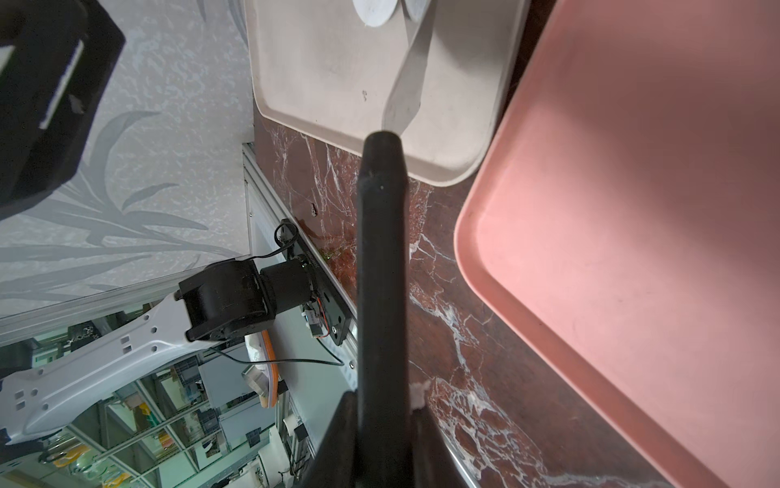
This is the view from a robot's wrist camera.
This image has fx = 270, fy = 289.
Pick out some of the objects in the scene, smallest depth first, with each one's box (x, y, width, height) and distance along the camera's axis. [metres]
1. pink tray: [455, 0, 325, 488], 0.117 m
2. beige tray: [245, 0, 284, 186], 0.271 m

